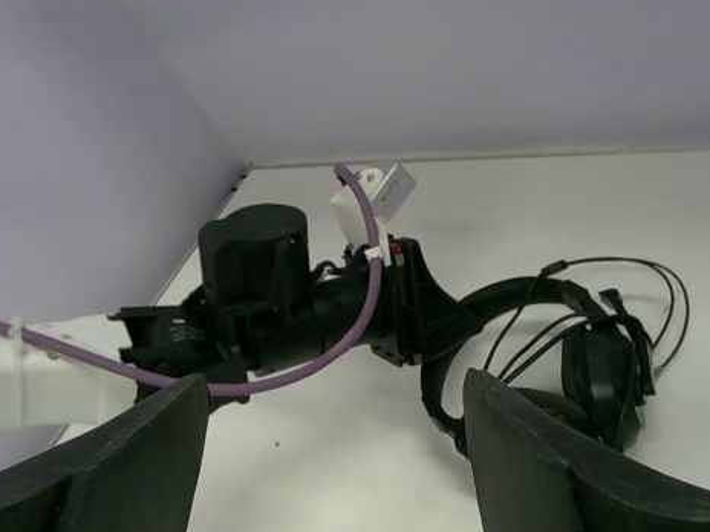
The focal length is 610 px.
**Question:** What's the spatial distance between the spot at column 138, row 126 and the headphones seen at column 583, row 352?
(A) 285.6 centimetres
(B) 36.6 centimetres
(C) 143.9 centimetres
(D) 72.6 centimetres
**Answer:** D

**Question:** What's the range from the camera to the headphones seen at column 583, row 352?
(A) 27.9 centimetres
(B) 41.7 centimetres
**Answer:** B

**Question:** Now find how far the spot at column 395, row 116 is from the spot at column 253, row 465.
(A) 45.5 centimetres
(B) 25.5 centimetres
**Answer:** A

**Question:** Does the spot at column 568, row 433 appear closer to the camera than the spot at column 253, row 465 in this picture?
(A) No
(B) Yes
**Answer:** B

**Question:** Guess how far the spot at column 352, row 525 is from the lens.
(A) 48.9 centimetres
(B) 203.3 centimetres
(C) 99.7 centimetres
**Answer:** A

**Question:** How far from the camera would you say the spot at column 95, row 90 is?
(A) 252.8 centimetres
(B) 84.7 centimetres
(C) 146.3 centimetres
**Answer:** B

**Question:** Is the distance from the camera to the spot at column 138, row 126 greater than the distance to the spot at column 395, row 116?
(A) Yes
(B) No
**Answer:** A

